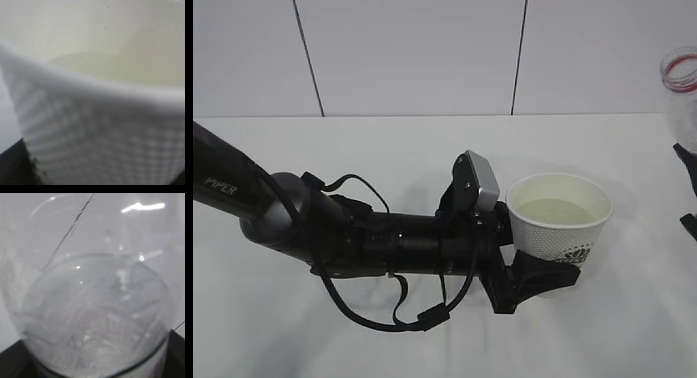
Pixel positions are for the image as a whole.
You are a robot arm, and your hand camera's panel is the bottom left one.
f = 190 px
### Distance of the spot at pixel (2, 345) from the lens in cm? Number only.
31.6

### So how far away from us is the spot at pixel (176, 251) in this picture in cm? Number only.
45.8

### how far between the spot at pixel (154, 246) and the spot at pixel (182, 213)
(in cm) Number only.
9.3

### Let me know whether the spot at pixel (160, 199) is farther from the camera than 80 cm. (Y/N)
N.

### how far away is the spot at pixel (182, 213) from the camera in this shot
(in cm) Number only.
42.4

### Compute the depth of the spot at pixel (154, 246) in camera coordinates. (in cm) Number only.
46.0

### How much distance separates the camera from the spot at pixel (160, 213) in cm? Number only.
43.3

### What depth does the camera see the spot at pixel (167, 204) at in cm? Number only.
42.2

